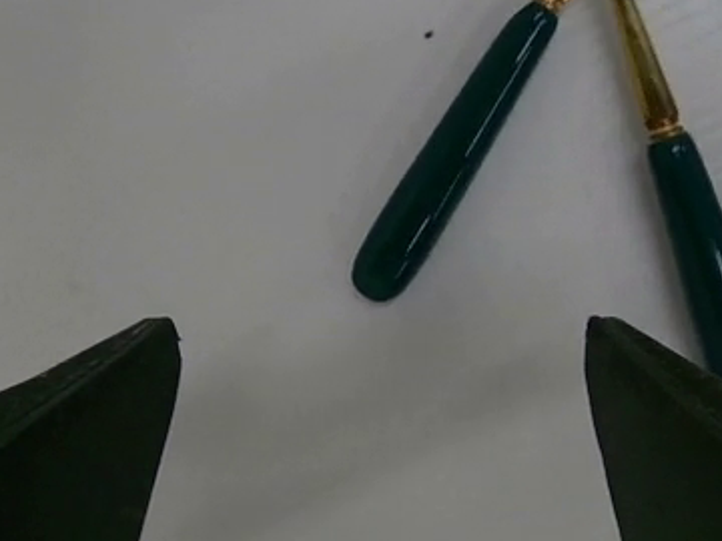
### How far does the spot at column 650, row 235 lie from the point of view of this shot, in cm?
About 18.5 cm

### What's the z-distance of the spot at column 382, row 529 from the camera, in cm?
About 21.8 cm

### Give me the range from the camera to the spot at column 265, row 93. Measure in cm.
About 20.7 cm

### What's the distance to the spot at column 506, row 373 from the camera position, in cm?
About 20.1 cm

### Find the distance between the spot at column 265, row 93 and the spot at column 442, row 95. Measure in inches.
About 1.9 in

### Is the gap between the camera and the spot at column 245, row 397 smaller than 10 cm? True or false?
False

